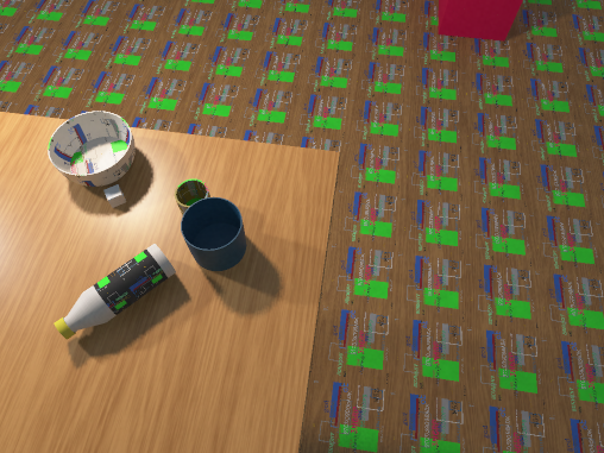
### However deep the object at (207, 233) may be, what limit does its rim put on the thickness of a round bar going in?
88 mm

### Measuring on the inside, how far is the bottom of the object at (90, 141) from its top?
52 mm

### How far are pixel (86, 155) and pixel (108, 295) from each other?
311 mm

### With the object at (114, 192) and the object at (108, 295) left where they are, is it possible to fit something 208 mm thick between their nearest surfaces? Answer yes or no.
no

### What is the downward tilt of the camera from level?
61 deg

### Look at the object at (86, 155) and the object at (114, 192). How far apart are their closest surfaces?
12 mm

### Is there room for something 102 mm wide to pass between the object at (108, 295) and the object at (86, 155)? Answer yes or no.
yes

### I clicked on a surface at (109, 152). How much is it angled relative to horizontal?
0 deg

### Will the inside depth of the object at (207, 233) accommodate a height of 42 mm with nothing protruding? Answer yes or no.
yes

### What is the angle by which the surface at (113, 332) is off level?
0 deg

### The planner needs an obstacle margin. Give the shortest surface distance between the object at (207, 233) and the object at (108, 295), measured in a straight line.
34 mm

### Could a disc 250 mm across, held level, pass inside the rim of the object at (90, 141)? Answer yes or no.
no

